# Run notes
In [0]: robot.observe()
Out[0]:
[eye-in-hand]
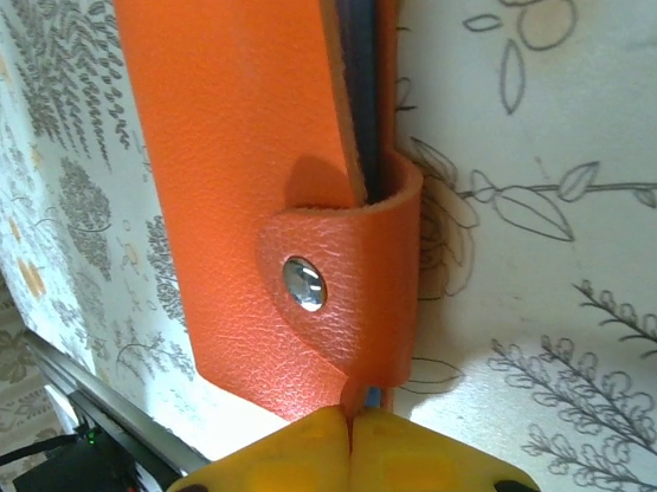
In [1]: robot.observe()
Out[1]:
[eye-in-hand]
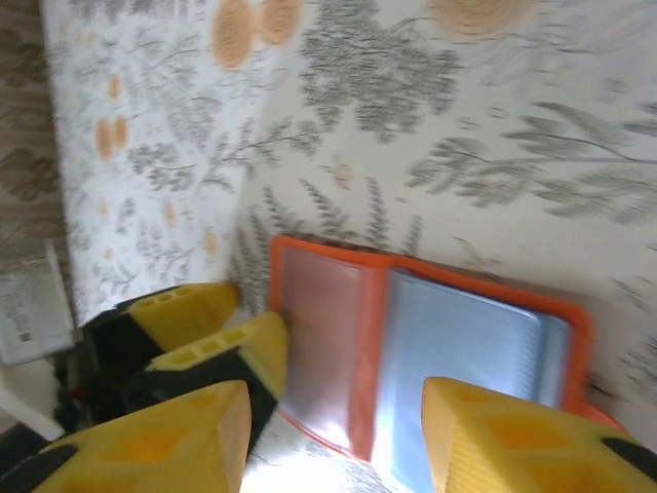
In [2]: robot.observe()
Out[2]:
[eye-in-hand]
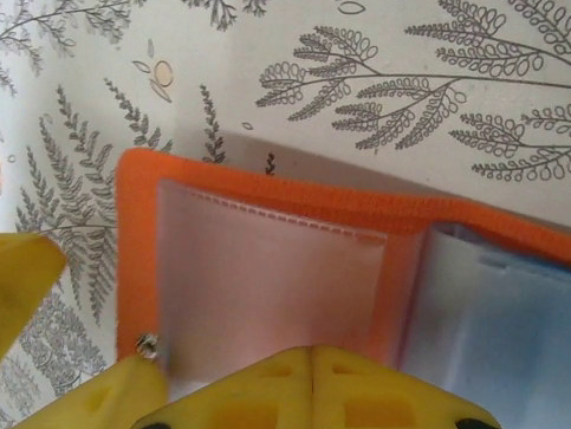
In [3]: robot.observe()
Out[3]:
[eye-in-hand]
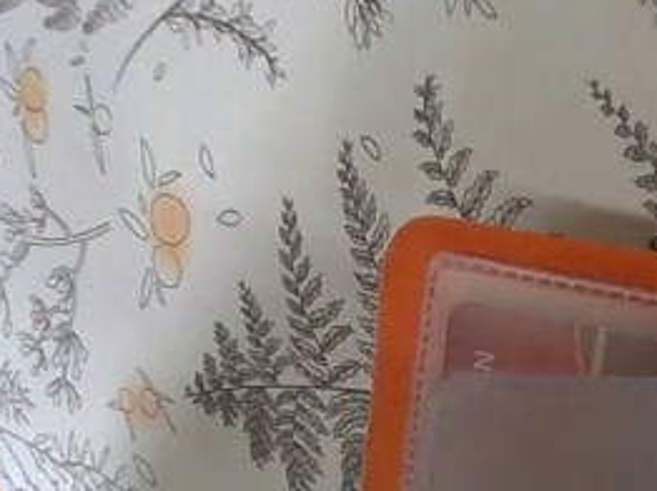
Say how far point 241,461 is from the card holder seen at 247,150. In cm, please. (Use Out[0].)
5.1 centimeters.
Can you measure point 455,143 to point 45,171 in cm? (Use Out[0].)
23.1 centimeters.
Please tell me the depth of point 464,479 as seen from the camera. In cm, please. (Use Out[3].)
10.4 centimeters.
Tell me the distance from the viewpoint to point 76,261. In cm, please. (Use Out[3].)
23.3 centimeters.
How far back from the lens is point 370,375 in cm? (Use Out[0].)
8.0 centimeters.
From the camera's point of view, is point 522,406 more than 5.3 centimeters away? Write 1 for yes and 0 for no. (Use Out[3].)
1
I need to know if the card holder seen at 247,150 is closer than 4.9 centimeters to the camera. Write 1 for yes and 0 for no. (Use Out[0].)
0
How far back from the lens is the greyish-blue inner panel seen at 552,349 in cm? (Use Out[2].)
8.0 centimeters.
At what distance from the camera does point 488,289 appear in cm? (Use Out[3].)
12.2 centimeters.
